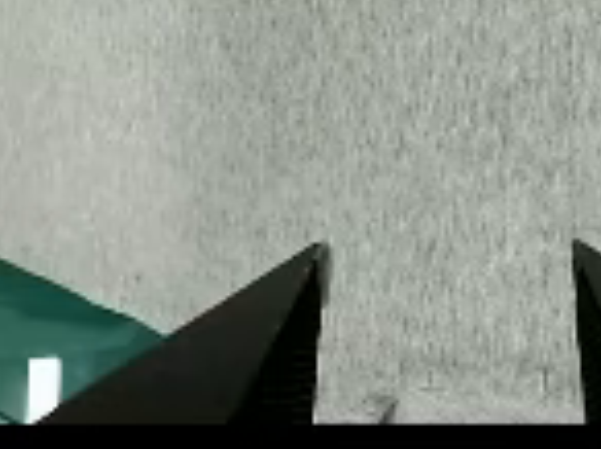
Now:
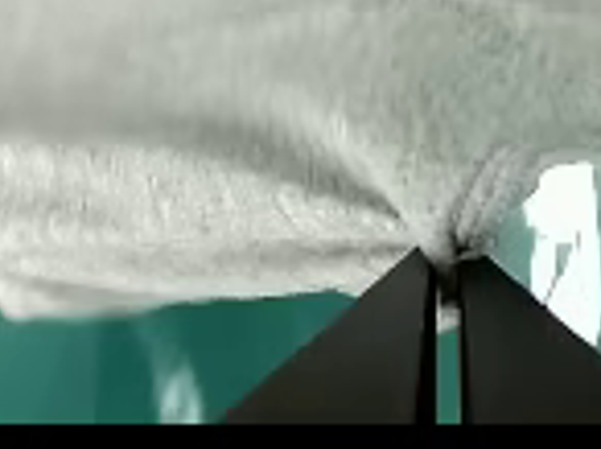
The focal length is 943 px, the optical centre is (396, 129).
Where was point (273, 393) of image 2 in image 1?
on the gripper
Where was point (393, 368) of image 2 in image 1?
on the gripper
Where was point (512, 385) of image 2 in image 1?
on the gripper
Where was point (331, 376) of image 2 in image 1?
on the gripper
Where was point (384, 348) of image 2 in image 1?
on the gripper
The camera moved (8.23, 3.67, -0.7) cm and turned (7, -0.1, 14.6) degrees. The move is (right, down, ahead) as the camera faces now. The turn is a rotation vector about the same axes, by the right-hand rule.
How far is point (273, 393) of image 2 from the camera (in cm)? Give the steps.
In image 1: it moves with the camera, so can't triangulate
Depth by eye ≈ 11.0 cm
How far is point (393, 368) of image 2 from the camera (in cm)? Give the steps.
In image 1: it moves with the camera, so can't triangulate
Depth by eye ≈ 11.6 cm
